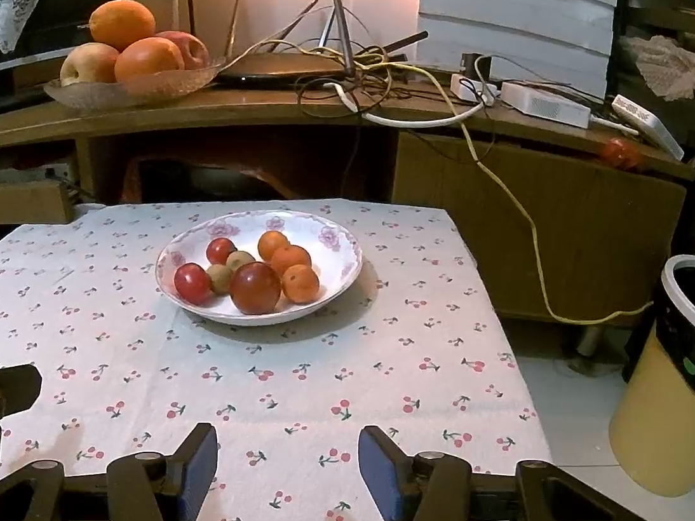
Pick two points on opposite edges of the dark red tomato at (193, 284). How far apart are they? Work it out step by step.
Physical size ≈ 3.6 cm
Edge pixels: (177, 268), (207, 298)
Size in the image = √((207 - 177)² + (298 - 268)²) = 42 px
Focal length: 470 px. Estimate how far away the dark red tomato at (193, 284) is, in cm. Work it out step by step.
Depth = focal length × physical size / size in the image = 470 × 3.6 / 42 = 40.3 cm
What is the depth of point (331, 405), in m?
0.313
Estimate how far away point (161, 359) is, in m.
0.358
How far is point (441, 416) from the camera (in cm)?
29.8
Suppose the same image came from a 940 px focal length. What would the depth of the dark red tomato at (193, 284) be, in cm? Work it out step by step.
Depth = focal length × physical size / size in the image = 940 × 3.6 / 42 = 80.6 cm
